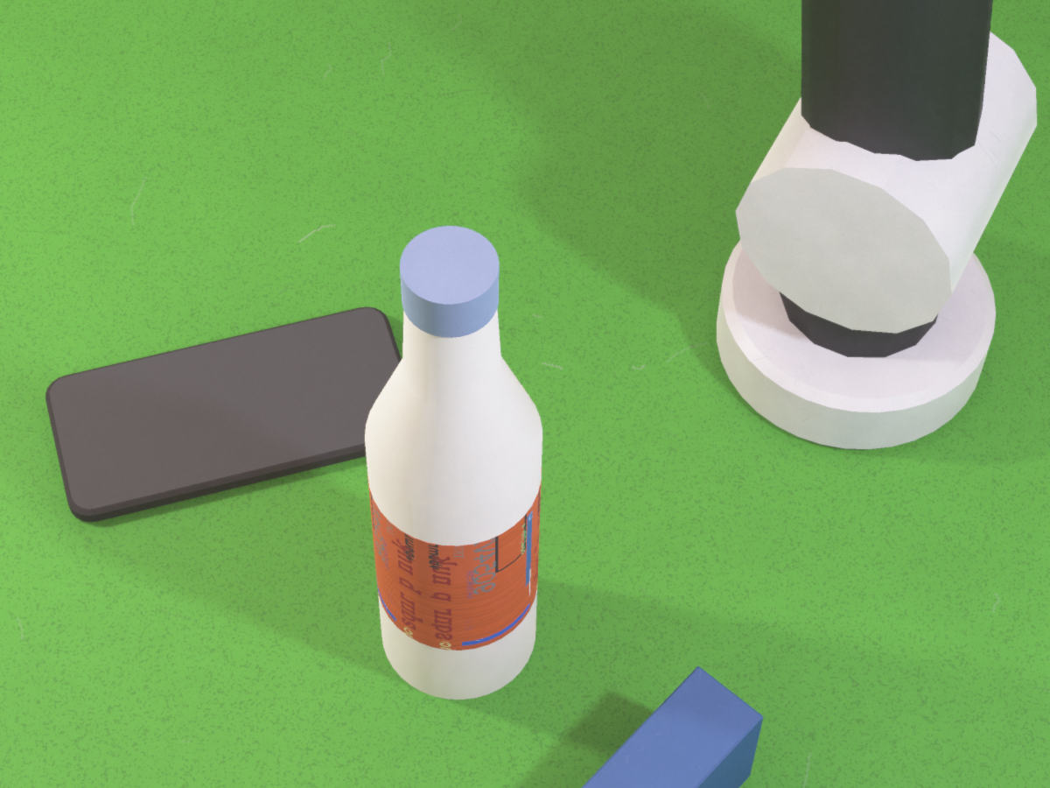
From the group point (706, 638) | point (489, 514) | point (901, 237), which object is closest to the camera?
point (489, 514)

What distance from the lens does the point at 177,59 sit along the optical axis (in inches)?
40.28

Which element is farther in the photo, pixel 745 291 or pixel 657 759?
pixel 745 291

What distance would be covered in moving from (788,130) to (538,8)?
0.844 feet

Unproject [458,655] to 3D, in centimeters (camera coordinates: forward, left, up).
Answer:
(80.8, 2.5, -9.6)

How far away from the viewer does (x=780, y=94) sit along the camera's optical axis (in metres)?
1.016

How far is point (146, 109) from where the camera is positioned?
1005 millimetres

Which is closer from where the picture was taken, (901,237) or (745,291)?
(901,237)

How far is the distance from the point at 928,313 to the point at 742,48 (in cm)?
25.4

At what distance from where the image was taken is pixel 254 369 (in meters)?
0.914

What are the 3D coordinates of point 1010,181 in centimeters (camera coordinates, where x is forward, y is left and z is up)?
(98.7, -21.8, 9.5)

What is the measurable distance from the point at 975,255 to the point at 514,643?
267 mm

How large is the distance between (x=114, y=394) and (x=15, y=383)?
4.6 centimetres

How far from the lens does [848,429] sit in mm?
889

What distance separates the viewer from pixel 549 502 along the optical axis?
0.889 m

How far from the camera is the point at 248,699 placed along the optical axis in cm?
83.7

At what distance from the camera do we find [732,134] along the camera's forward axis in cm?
100.1

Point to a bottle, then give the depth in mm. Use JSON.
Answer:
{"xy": [454, 480], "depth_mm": 717}
